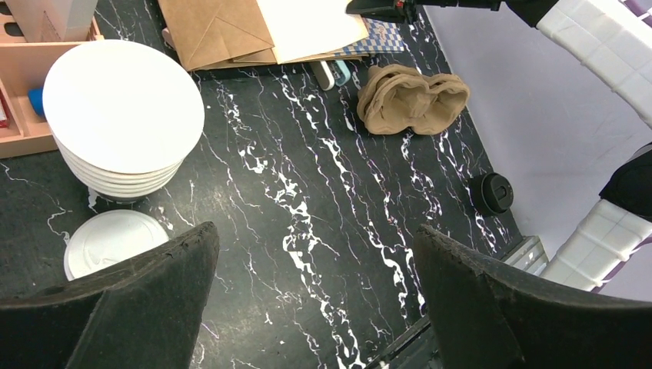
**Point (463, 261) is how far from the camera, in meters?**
Roughly 0.096m.

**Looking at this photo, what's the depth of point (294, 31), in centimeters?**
Roughly 47.2cm.

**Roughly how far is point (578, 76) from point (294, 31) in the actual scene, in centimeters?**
Roughly 53.4cm.

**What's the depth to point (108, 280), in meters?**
Roughly 0.079m.

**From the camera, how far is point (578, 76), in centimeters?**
Roughly 60.8cm.

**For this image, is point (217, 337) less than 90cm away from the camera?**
Yep.

